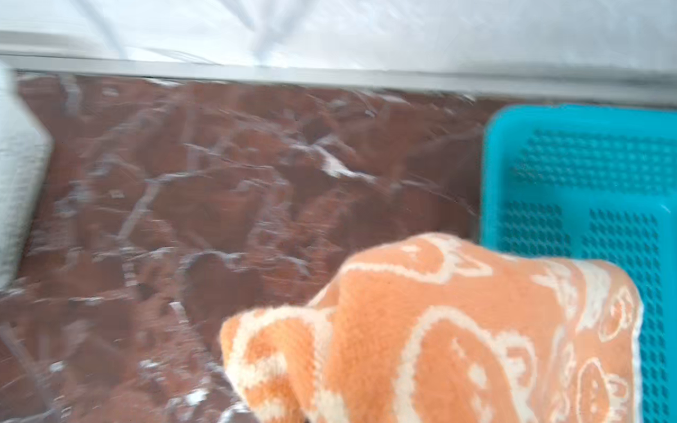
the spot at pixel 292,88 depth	0.479m
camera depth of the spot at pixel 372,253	0.105m
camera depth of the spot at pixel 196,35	0.474m
